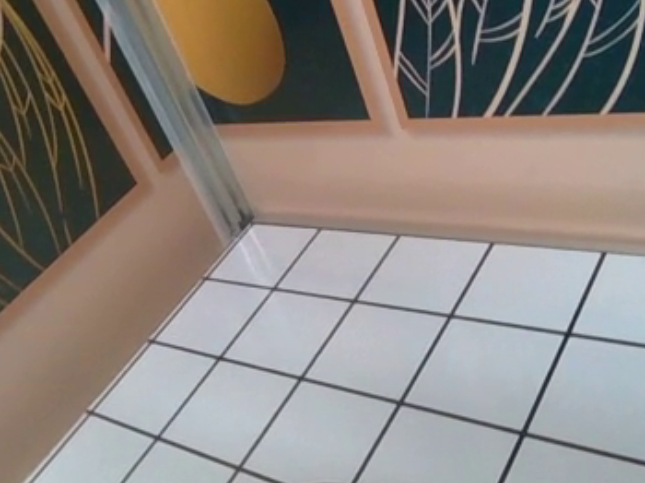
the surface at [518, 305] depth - 62.7 centimetres
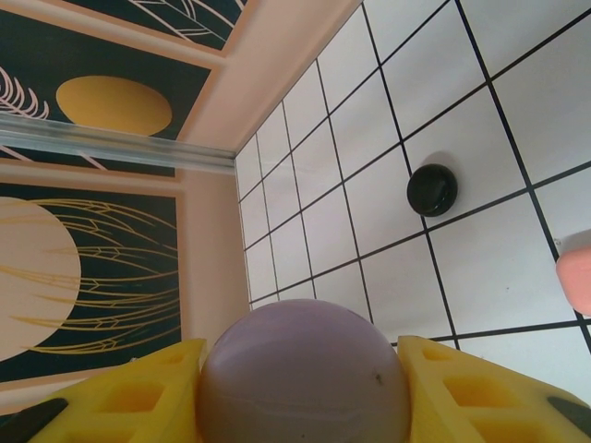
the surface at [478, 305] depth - 30.6 centimetres
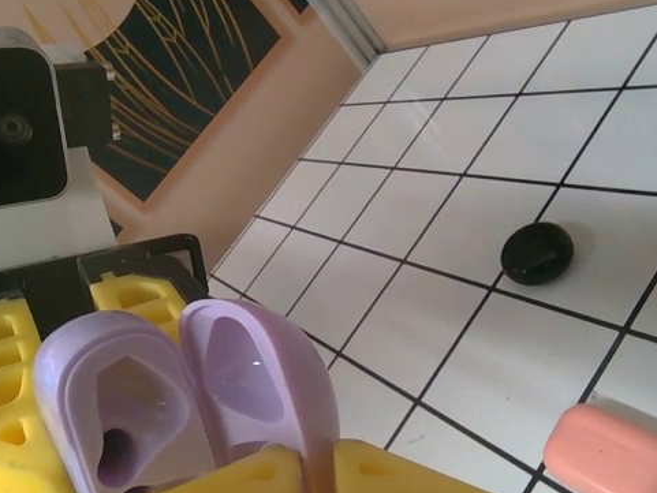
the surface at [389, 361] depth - 42.3 centimetres
